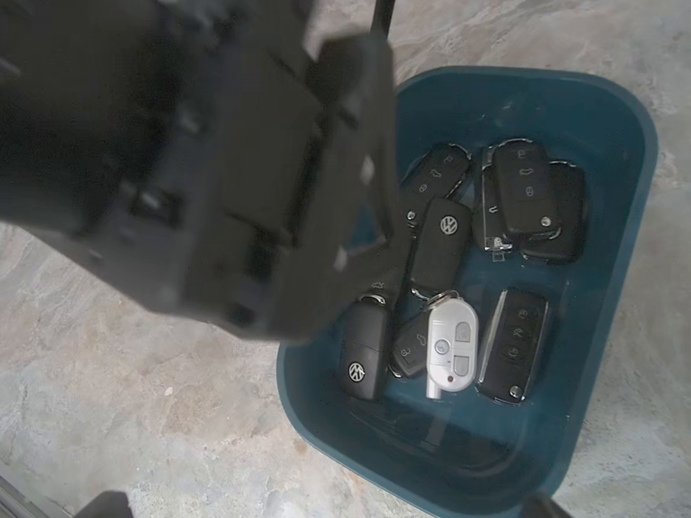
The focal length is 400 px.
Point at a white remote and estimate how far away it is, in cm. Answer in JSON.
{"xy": [454, 324], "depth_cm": 25.9}
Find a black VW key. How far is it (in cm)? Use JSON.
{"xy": [438, 175], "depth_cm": 30.6}
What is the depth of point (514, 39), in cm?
33.5
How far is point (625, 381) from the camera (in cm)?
24.2
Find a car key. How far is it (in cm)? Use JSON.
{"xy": [517, 326], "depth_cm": 25.5}
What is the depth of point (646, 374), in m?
0.239
